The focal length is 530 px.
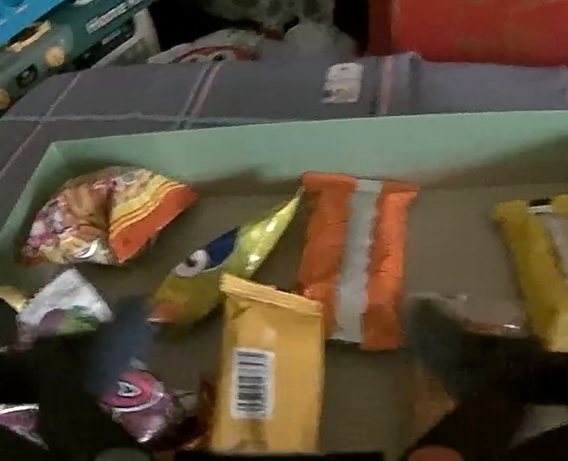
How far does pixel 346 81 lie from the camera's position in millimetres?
412

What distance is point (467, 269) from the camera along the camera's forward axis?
0.917 ft

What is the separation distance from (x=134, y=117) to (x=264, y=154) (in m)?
0.172

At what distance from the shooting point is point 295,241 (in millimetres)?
311

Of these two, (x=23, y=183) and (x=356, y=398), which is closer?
(x=356, y=398)

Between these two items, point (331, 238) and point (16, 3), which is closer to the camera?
point (331, 238)

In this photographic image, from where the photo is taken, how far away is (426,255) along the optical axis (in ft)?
0.952

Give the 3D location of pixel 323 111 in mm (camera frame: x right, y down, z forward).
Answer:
(30, -90, 396)

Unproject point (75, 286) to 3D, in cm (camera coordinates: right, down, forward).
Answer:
(-9.5, 2.7, 23.0)

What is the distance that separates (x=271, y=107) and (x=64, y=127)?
19.4 centimetres

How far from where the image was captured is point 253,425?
21.2 centimetres

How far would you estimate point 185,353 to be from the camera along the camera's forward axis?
0.904ft

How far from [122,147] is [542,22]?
0.379 meters

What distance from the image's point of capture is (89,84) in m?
0.492

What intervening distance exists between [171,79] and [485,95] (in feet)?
0.898

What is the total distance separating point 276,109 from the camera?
407 millimetres

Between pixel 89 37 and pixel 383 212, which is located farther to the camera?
pixel 89 37

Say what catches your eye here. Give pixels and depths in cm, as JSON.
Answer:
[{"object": "barcode", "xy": [252, 384], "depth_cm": 22.0}, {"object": "orange bar", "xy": [356, 254], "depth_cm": 27.1}]
